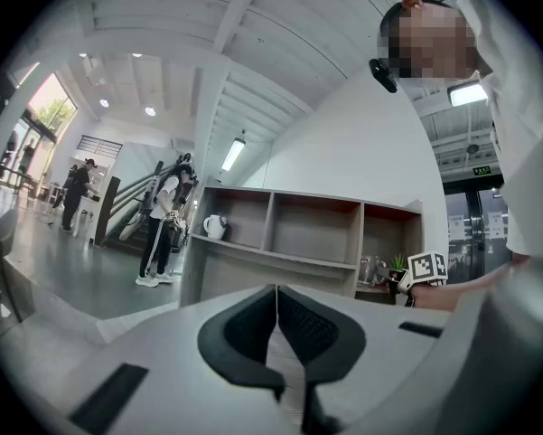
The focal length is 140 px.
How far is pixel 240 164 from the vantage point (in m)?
3.26

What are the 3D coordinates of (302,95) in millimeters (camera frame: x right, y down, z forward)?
(363, -1499, 1321)

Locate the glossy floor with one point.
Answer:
(120,276)

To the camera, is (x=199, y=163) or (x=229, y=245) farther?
(x=199, y=163)

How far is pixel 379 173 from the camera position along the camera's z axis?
0.64 meters

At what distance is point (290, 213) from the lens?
1.879 ft

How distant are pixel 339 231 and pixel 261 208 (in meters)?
0.34

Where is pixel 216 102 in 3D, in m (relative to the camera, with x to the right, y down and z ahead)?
(-0.764, -1.572, 1.481)

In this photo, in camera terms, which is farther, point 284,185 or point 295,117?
point 295,117

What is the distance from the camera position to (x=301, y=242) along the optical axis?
1.780 ft

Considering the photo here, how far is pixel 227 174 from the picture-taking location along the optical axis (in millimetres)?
3954

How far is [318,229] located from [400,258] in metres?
0.34

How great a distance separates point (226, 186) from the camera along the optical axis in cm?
53.8

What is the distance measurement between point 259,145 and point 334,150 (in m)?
1.89

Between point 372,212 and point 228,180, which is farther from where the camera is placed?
point 228,180

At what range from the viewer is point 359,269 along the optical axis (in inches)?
14.09

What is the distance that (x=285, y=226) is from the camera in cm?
57.0

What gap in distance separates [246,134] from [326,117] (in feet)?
5.14
